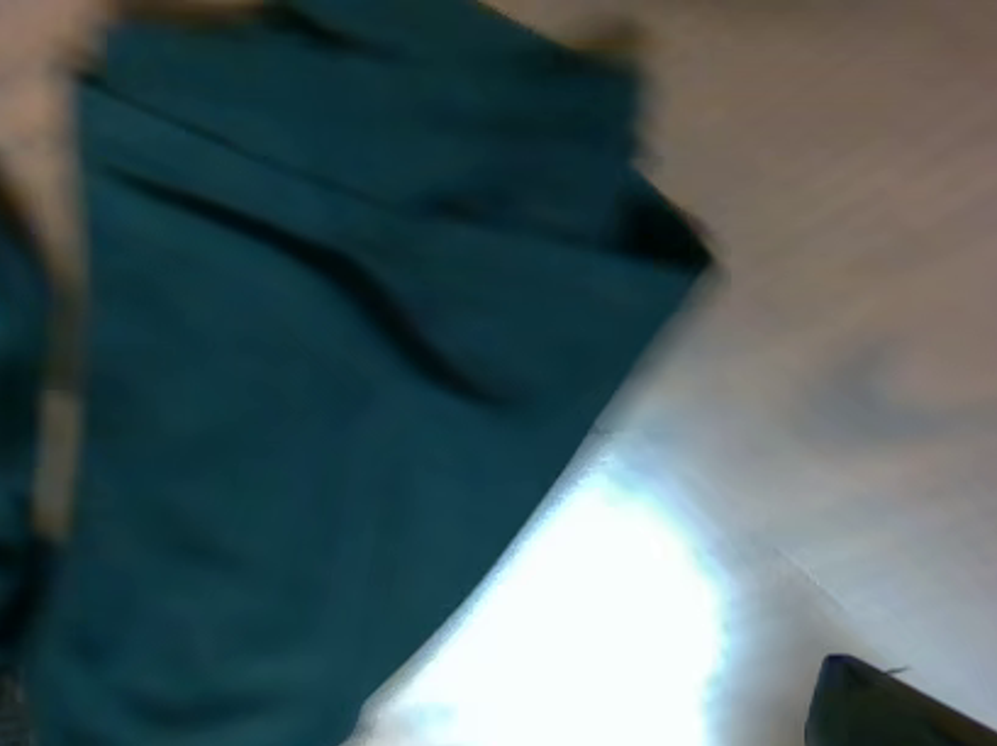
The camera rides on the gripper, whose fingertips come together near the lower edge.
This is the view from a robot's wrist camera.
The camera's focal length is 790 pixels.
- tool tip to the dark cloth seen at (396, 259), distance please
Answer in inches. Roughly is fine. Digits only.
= 7
